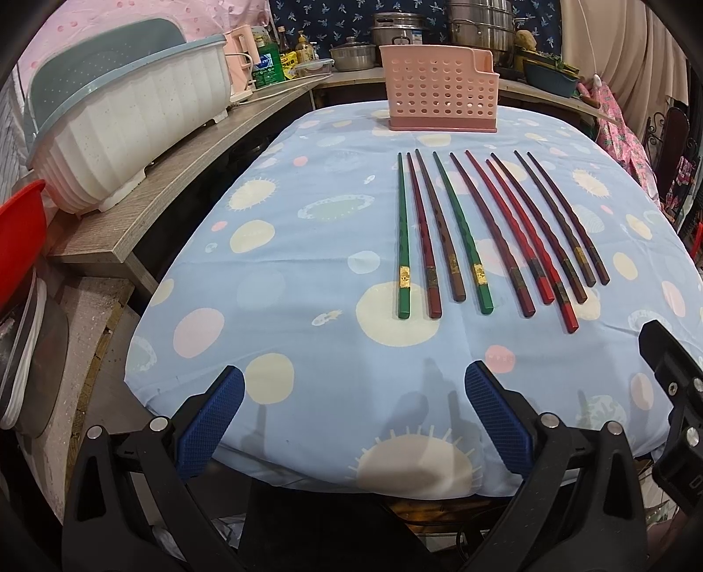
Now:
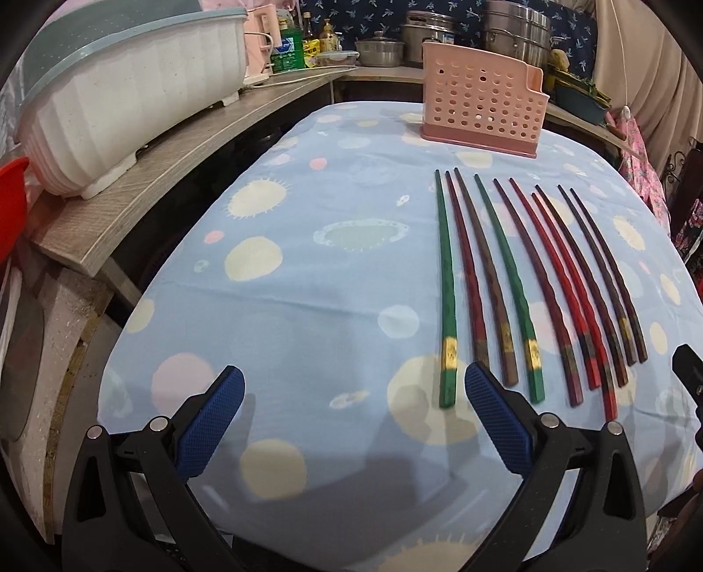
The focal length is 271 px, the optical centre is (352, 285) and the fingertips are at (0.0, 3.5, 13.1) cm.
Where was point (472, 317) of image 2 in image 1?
[424, 252]
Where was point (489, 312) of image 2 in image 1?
[439, 249]
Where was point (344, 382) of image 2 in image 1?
[323, 306]
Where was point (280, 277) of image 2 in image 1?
[274, 245]
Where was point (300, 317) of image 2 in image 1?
[289, 269]
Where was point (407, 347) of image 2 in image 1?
[371, 278]
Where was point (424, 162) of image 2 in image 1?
[389, 148]
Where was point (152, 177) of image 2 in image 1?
[164, 185]
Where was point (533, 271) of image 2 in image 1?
[481, 217]
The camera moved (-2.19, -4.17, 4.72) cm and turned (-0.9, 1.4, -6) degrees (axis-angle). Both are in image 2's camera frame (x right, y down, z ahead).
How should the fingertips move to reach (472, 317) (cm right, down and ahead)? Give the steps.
In image 1: (424, 252)
Lens distortion: small
Corrected for the turn = (424, 252) rotated by (0.9, -1.4, 6) degrees = (420, 255)
Disparity in y = 255 - 317 = -62 px
Pixels from centre = 255 - 285 = -30 px
Depth = (focal length · move down - pixels from centre · move ahead) / disparity = (271 · (-4.17) - (-30) · 4.72) / (-62) = (-1130.07 - (-141.6)) / (-62) = -988.47 / (-62) = 15.9 cm
Right of the camera ≈ 7.6 cm
Down from the camera ≈ 2.0 cm
Offset = (right, down, depth) - fingertips = (7.6, 2.0, 15.9) - (0.0, 3.5, 13.1) = (7.6, -1.5, 2.8) cm
If I closed now, would that point be between the fingertips? no
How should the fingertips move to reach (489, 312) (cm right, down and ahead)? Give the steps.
In image 1: (439, 249)
Lens distortion: too large to triangulate
Depth ≈ 15.7 cm
Right of the camera ≈ 8.7 cm
Down from the camera ≈ 1.8 cm
Offset = (right, down, depth) - fingertips = (8.7, 1.8, 15.7) - (0.0, 3.5, 13.1) = (8.7, -1.7, 2.6) cm
If I closed now, would that point be between the fingertips? no
